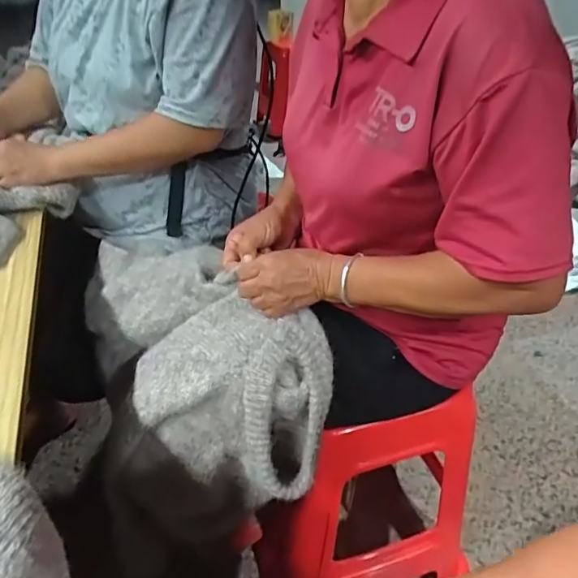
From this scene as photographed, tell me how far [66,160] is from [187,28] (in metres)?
0.258

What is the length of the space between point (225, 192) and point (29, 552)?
634 mm

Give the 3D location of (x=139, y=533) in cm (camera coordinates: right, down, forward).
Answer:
(-21.1, 34.5, 72.7)

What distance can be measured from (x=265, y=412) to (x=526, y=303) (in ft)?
0.979

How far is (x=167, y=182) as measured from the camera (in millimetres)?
828

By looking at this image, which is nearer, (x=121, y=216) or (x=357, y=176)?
(x=357, y=176)

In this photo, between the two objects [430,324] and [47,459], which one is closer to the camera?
[430,324]

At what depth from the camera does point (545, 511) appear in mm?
1127

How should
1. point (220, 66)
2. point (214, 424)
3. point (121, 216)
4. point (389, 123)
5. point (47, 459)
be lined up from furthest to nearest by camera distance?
point (47, 459)
point (121, 216)
point (220, 66)
point (214, 424)
point (389, 123)

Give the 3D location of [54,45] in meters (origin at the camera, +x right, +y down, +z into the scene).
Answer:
(-0.379, -0.394, 0.835)

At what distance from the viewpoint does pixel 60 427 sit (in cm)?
126.7

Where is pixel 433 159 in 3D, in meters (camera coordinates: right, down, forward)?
(0.138, -0.124, 0.493)

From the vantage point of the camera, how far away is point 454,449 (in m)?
0.811

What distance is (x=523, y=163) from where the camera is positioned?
1.457 feet

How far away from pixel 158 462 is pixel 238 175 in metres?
0.502

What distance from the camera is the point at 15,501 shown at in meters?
0.379

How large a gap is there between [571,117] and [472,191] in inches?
4.40

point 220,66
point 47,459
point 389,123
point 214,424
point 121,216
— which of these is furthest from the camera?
point 47,459

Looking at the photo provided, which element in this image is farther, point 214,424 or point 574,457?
point 574,457

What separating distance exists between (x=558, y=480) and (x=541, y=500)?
0.076m

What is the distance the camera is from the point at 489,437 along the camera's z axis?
4.221 feet

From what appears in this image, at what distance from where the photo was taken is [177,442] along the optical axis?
2.001 feet

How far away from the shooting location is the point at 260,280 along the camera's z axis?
598 millimetres
